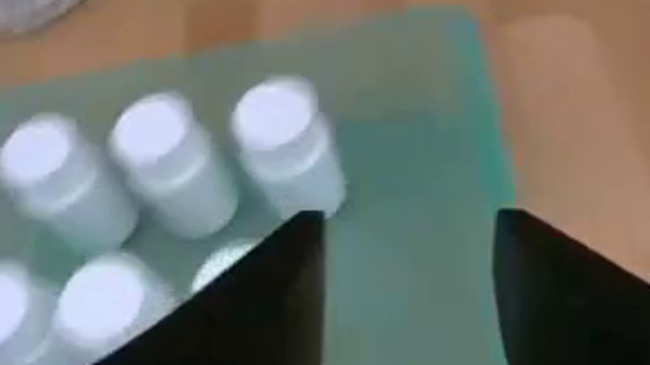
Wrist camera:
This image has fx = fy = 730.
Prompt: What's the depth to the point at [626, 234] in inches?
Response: about 13 inches

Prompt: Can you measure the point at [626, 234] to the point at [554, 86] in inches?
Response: about 3 inches

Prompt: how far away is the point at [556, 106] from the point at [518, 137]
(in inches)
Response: about 1 inch

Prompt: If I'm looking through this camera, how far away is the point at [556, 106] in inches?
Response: about 14 inches

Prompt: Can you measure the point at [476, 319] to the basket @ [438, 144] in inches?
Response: about 4 inches

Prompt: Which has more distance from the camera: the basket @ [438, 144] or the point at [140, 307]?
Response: the basket @ [438, 144]

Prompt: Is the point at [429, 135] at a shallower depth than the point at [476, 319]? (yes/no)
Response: no

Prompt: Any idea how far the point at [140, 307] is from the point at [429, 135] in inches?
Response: about 7 inches

